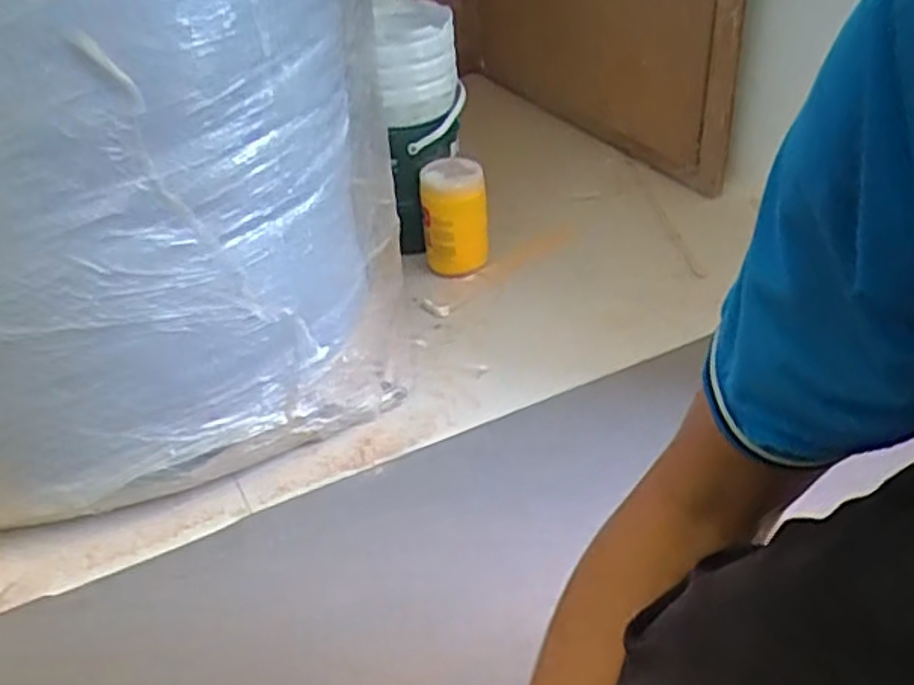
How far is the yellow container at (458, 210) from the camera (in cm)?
120.5
